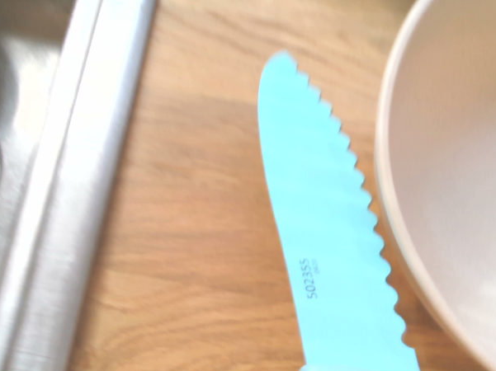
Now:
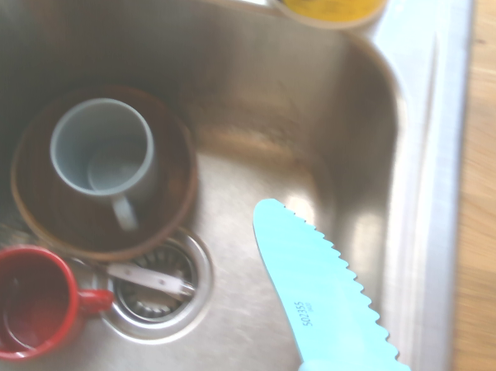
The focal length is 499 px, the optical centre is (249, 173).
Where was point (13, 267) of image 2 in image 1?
out of view
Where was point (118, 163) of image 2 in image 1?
out of view
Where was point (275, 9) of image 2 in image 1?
out of view
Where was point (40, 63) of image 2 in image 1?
out of view
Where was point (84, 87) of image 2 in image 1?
out of view
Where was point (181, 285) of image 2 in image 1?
out of view
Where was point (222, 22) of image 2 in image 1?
out of view
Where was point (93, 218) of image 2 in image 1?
out of view
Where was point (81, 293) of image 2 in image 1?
out of view
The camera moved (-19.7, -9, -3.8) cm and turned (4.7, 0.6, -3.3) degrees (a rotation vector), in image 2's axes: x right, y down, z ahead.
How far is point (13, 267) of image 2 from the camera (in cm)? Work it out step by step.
In image 1: out of view, so can't triangulate
Estimated depth ≈ 43.1 cm
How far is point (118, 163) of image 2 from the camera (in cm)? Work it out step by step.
In image 1: out of view, so can't triangulate
Estimated depth ≈ 50.4 cm
